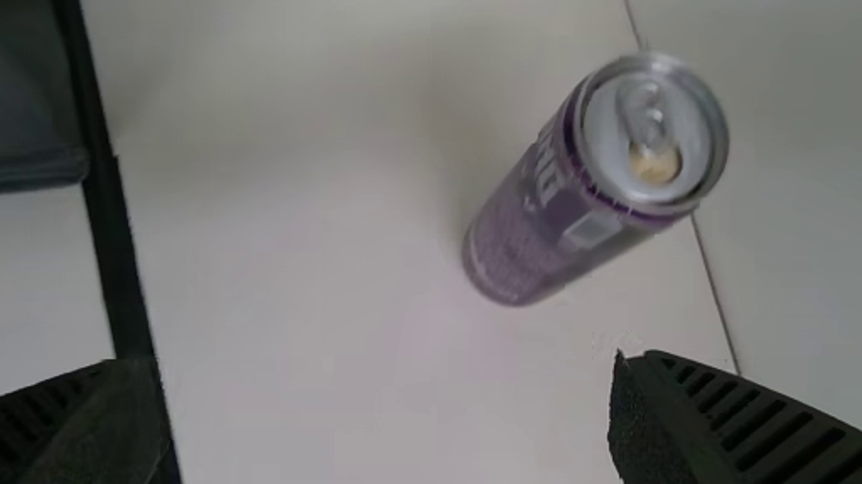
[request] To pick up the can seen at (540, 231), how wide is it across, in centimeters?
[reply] 5.1 centimeters
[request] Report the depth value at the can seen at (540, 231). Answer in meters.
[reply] 0.253 meters
